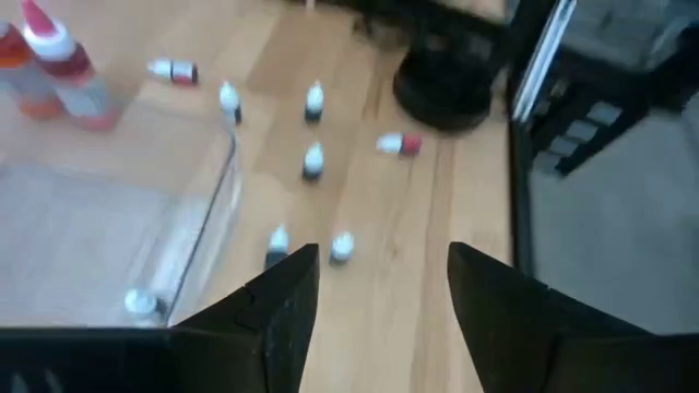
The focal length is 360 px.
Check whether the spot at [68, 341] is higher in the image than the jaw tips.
No.
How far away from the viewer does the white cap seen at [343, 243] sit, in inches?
I'd say 12.1 inches.
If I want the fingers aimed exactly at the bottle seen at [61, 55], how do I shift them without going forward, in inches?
Just 9.4 inches to the left and 2.7 inches up.
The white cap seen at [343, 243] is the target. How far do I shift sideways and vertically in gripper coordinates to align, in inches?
The alignment correction needed for the white cap seen at [343, 243] in the gripper frame is 0.7 inches to the left and 3.4 inches down.
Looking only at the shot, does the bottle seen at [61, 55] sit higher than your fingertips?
Yes.
